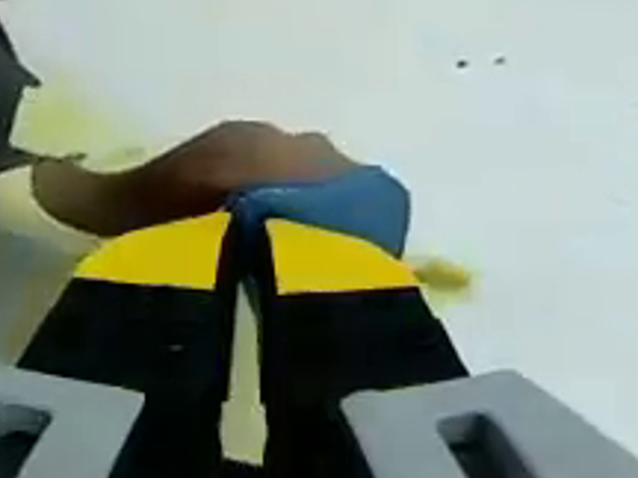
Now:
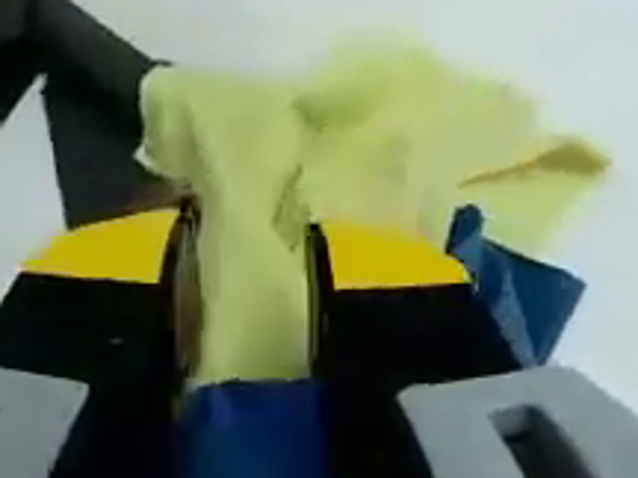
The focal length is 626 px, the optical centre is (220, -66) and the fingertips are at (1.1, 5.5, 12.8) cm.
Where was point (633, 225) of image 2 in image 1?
[500, 332]
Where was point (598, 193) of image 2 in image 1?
[463, 306]
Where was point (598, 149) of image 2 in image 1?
[461, 268]
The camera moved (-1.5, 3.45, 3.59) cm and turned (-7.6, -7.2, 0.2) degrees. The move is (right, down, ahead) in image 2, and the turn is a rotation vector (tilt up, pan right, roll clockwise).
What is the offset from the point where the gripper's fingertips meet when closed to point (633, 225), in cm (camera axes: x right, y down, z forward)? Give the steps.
In image 1: (500, 332)
Lens distortion: too large to triangulate
Depth by eye ≈ 22.6 cm
Right of the camera ≈ 19.7 cm
Down from the camera ≈ 13.9 cm
From the fingertips = (right, down, depth) − fingertips = (19.7, 13.9, 22.6) − (1.1, 5.5, 12.8) = (18.6, 8.4, 9.8) cm
Would the fingertips close on that exact spot? no
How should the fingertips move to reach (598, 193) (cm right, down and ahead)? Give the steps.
In image 1: (463, 306)
Lens distortion: too large to triangulate
Depth by eye ≈ 24.8 cm
Right of the camera ≈ 18.6 cm
Down from the camera ≈ 12.8 cm
From the fingertips = (right, down, depth) − fingertips = (18.6, 12.8, 24.8) − (1.1, 5.5, 12.8) = (17.5, 7.3, 12.0) cm
Would the fingertips close on that exact spot? no
